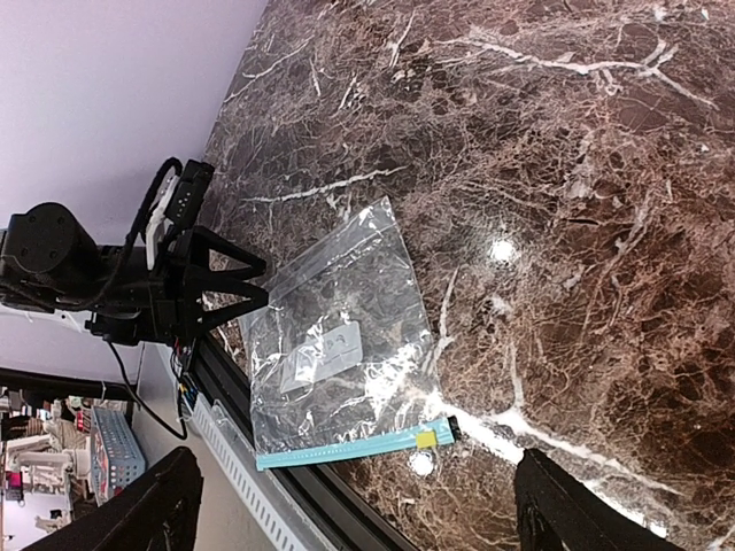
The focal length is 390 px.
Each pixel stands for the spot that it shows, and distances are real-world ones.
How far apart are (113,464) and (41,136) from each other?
622mm

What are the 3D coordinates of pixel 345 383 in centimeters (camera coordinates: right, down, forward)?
(-0.9, 8.3, 29.7)

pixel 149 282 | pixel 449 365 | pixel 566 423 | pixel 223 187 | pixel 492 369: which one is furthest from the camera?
pixel 223 187

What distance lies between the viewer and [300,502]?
30.7 centimetres

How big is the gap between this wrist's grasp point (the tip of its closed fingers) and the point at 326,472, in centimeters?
22.7

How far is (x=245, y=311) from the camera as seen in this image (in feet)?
1.144

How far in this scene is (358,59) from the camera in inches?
14.59

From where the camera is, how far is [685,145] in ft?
0.482

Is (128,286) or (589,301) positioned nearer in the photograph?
(589,301)

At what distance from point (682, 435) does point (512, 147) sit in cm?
19.1

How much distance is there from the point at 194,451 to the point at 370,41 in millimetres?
555

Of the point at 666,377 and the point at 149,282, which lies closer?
the point at 666,377

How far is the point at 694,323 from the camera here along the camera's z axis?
136 mm

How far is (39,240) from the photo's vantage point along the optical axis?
0.730 ft

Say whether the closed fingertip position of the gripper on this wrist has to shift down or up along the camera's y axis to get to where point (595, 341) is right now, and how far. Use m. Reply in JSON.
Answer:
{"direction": "up", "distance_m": 0.019}

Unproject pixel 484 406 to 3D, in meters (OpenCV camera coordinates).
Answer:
(0.073, 0.075, 0.211)

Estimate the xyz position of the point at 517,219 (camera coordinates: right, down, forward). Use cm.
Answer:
(9.5, -3.3, 21.8)

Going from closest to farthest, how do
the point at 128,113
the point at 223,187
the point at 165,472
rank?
the point at 165,472 < the point at 223,187 < the point at 128,113

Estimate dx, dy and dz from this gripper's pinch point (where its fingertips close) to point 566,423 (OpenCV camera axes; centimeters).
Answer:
(10.8, 2.4, 8.0)

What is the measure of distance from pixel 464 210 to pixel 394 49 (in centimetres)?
19.5

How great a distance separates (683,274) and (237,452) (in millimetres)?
429

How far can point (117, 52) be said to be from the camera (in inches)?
22.21

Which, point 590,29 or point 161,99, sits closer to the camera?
point 590,29

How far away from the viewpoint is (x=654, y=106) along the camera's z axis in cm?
16.1

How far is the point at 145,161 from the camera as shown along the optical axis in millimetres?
661

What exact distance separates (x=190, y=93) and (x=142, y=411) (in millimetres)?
649

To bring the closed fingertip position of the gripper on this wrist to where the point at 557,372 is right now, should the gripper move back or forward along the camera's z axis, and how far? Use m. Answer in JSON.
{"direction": "forward", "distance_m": 0.090}
